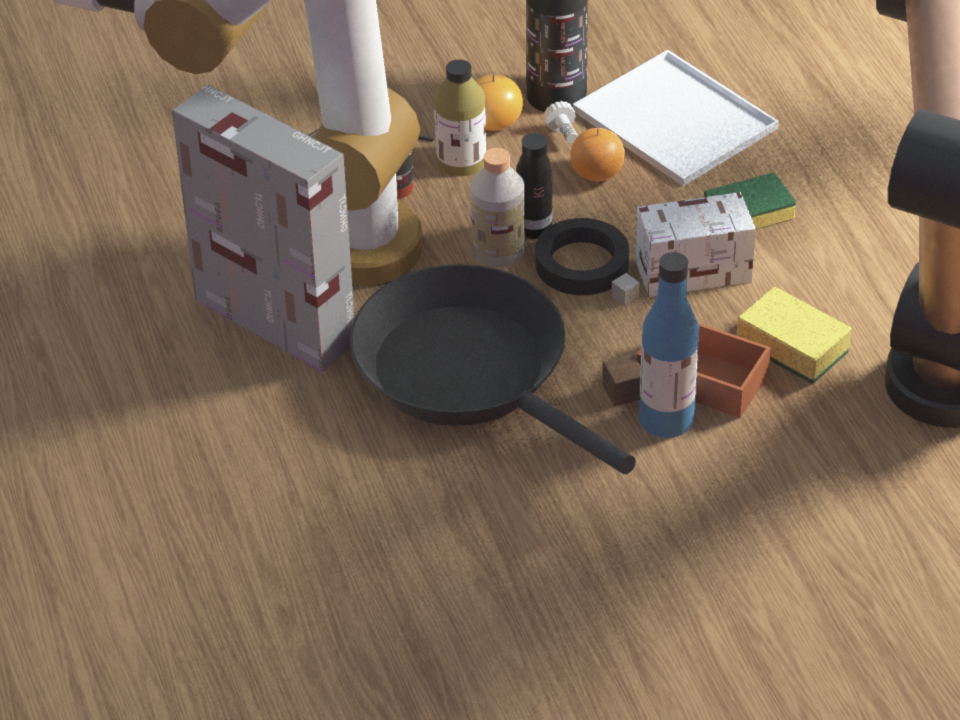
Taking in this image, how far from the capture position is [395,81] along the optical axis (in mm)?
3330

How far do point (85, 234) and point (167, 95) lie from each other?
0.903ft

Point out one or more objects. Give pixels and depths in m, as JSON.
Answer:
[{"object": "box", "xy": [266, 225], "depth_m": 2.855}]

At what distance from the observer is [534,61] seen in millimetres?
3236

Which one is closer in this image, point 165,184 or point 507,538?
point 507,538

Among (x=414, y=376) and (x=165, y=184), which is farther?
(x=165, y=184)

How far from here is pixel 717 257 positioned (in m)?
3.01

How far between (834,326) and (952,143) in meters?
0.40

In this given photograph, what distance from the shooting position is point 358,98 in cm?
289.6

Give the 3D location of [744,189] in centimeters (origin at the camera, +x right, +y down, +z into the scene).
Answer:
(31.5, -20.3, 312.6)

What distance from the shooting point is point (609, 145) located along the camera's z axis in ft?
10.31

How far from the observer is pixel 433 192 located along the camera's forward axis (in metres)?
3.17

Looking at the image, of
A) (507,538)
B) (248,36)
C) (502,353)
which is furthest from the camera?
(248,36)

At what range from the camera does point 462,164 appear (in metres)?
3.18

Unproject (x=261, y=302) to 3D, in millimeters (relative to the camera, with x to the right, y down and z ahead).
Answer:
(-245, -65, 2950)

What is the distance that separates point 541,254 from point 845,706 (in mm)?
712

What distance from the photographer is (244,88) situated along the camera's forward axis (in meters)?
3.32

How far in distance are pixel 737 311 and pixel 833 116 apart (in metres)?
0.38
